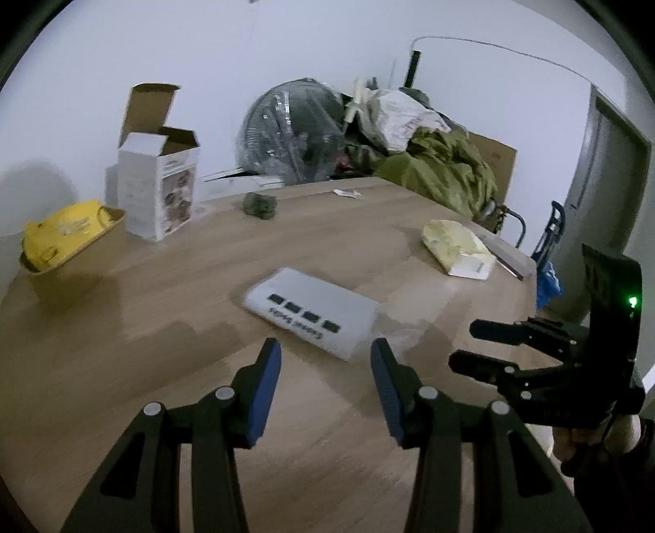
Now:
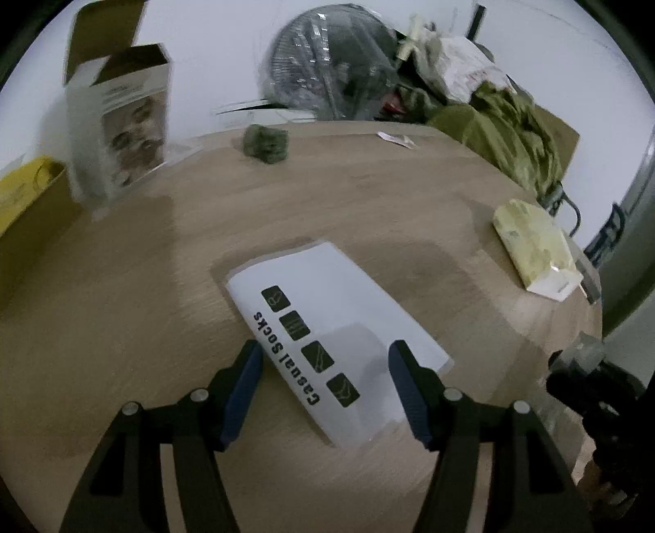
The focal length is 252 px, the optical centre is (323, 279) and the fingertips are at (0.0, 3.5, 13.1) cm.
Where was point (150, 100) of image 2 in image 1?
[188, 172]
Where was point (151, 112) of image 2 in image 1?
[187, 180]
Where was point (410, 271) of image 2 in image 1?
[361, 272]
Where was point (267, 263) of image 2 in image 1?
[269, 281]
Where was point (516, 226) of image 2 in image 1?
[437, 236]
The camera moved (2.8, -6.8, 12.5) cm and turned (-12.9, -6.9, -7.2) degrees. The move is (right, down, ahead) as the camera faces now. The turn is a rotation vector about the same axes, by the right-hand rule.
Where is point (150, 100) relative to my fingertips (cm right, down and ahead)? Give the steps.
Match in image 1: (188, 172)
Lens distortion: too large to triangulate
Depth by eye ≈ 14.8 cm
Right of the camera ≈ -16.4 cm
Down from the camera ≈ -16.9 cm
From the fingertips = (right, down, depth) - fingertips = (-16.4, -16.9, 14.8) - (0.0, 3.5, 13.1) = (-16.4, -20.4, 1.7) cm
Between the fingers? no
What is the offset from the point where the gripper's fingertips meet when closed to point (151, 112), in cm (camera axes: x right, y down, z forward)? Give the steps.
Match in image 1: (187, 180)
Lens distortion: too large to triangulate
Depth by eye ≈ 15.9 cm
Right of the camera ≈ -16.7 cm
Down from the camera ≈ -16.2 cm
From the fingertips = (right, down, depth) - fingertips = (-16.7, -16.2, 15.9) - (0.0, 3.5, 13.1) = (-16.7, -19.7, 2.8) cm
Between the fingers? no
